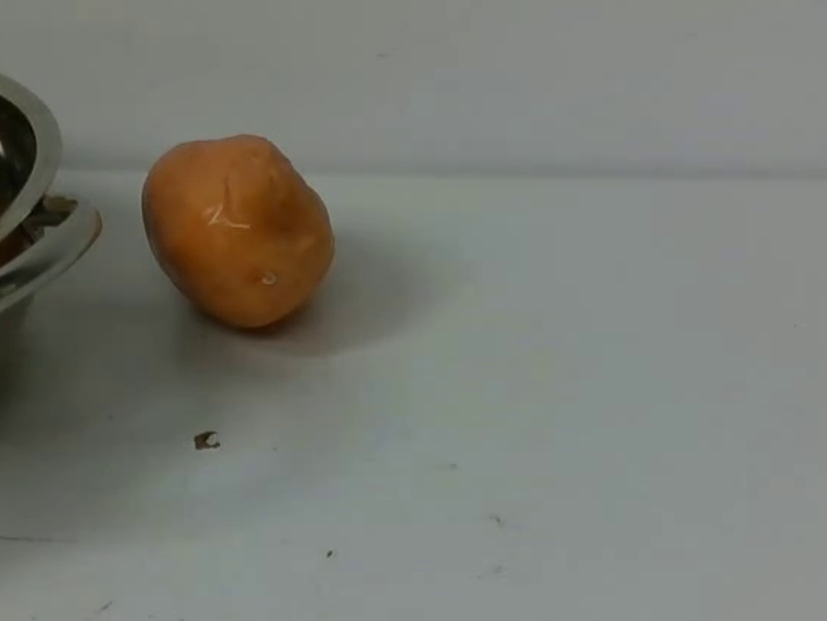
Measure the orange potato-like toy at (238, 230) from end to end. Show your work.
Actual span: about 7.0 cm
Edges: (170, 150), (302, 305)
Apparent span = sqrt((302 - 170)^2 + (305 - 150)^2) = 204 px
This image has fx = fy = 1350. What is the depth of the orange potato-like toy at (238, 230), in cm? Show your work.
Depth = focal length * actual span / apparent span = 1350 * 7.0 / 204 = 46.3 cm
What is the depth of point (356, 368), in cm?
46.0
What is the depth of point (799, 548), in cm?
37.3
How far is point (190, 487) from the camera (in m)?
0.411
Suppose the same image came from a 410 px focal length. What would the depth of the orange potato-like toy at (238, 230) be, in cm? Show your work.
Depth = focal length * actual span / apparent span = 410 * 7.0 / 204 = 14.1 cm
